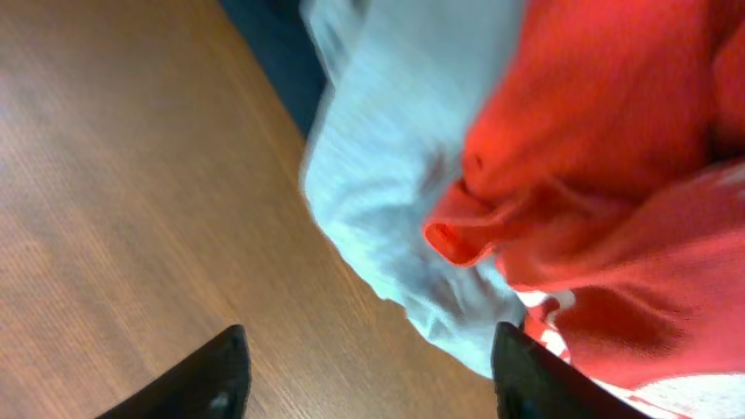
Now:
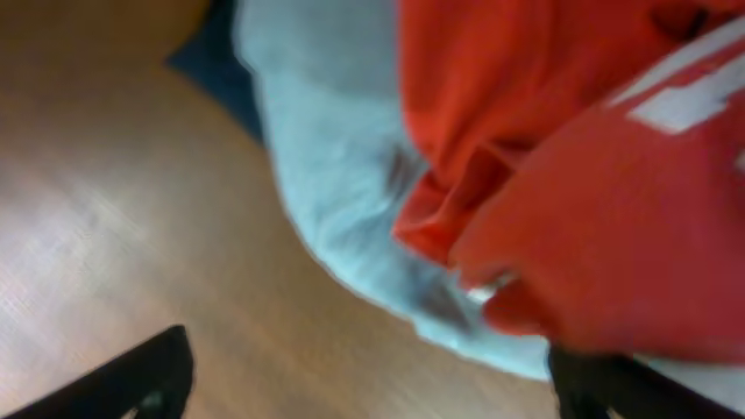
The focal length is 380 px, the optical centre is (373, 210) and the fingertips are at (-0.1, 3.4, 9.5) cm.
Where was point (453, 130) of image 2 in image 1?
[512, 157]
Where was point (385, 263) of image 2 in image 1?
[404, 249]
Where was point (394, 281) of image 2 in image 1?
[409, 266]
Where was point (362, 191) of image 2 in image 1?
[399, 180]
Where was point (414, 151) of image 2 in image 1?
[455, 158]
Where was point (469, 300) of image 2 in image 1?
[470, 295]
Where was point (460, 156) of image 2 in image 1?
[509, 179]
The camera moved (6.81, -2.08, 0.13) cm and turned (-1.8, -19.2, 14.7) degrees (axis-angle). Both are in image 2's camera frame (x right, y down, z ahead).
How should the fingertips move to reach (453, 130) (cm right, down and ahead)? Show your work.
In image 1: (512, 157)
Lens distortion: small
Without the rotation = (512, 157) rotated by (1.8, 19.2, -14.7) degrees = (658, 73)
Disparity in x = 658 - 453 = 205 px
Pixels from centre = 658 - 373 = 285 px
Depth = (focal length * move right - pixels from centre * move ahead) / disparity = (380 * 6.81 - 285 * 0.13) / 205 = (2587.8 - 37.05) / 205 = 2550.75 / 205 = 12.4 cm
Right of the camera = (x - centre x) * depth / focal length = (453 - 373) * 12.4 / 380 = 2.6 cm
Down from the camera = (y - centre y) * depth / focal length = (130 - 210) * 12.4 / 380 = -2.6 cm
Offset = (right, down, depth) - fingertips = (2.6, -2.6, 12.4) - (-0.1, 3.4, 9.5) = (2.7, -6.0, 2.9) cm
Would the fingertips close on that exact spot? no
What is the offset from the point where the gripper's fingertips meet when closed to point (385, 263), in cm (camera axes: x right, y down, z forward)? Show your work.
In image 1: (404, 249)
Lens distortion: small
Without the rotation = (404, 249) rotated by (1.8, 19.2, -14.7) degrees = (548, 213)
Disparity in x = 548 - 385 = 163 px
Pixels from centre = 548 - 373 = 175 px
Depth = (focal length * move right - pixels from centre * move ahead) / disparity = (380 * 6.81 - 175 * 0.13) / 163 = (2587.8 - 22.75) / 163 = 2565.05 / 163 = 15.7 cm
Right of the camera = (x - centre x) * depth / focal length = (385 - 373) * 15.7 / 380 = 0.5 cm
Down from the camera = (y - centre y) * depth / focal length = (263 - 210) * 15.7 / 380 = 2.2 cm
Offset = (right, down, depth) - fingertips = (0.5, 2.2, 15.7) - (-0.1, 3.4, 9.5) = (0.6, -1.2, 6.2) cm
Would the fingertips close on that exact spot? no
